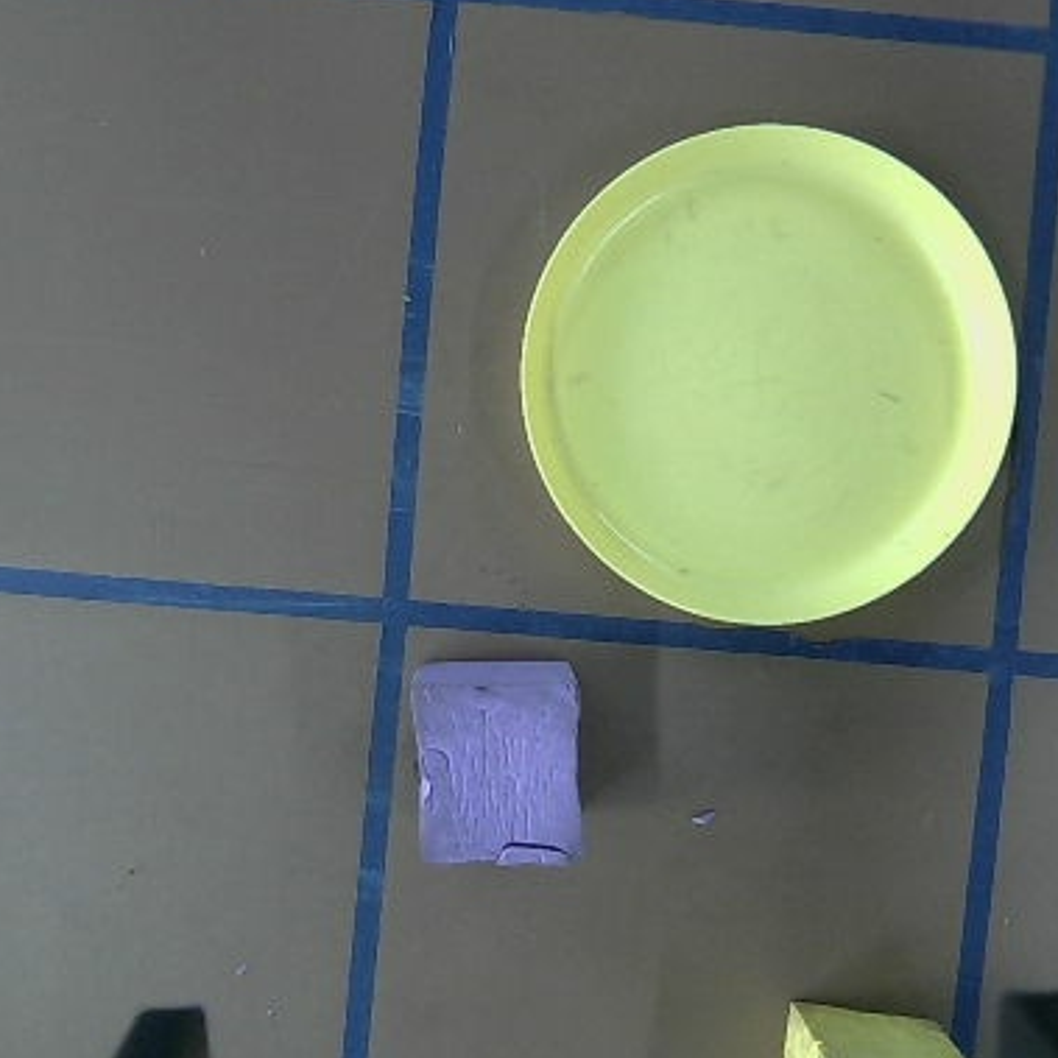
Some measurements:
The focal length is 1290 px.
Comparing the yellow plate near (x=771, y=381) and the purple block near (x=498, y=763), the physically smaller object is the purple block.
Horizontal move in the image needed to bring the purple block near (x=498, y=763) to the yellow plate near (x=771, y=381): right.
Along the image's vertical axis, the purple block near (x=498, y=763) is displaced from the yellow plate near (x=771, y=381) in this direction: down.
